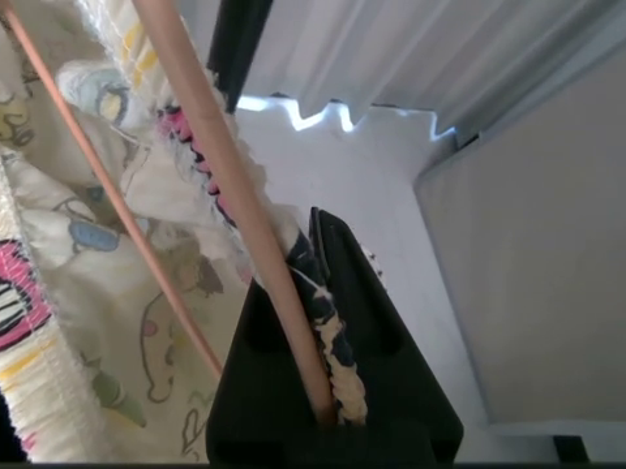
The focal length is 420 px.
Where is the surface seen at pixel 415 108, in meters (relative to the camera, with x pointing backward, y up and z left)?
(-1.605, 0.465, -0.374)

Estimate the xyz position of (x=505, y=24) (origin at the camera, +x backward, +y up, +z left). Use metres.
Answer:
(-1.270, 0.608, -0.552)

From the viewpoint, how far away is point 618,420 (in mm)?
1003

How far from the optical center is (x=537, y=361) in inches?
45.49

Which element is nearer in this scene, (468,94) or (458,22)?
(458,22)

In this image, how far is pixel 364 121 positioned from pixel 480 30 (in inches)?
17.17

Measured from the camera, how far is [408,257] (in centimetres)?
141.7

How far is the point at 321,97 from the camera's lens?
138.7 cm

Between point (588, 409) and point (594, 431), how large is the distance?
2.03 inches

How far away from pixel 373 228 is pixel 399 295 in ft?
0.744

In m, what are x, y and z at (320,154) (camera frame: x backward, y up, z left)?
(-1.407, 0.264, -0.021)

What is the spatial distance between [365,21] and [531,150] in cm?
55.2

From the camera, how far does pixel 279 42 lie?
1.151 meters

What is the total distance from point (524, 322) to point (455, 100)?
0.825 m

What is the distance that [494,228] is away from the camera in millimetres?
1253

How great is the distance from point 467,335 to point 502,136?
1.961ft

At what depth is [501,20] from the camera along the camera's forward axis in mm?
1244

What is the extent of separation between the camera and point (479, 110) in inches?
60.74

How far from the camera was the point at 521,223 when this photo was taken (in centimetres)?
118.4

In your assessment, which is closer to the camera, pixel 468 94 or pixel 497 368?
pixel 497 368
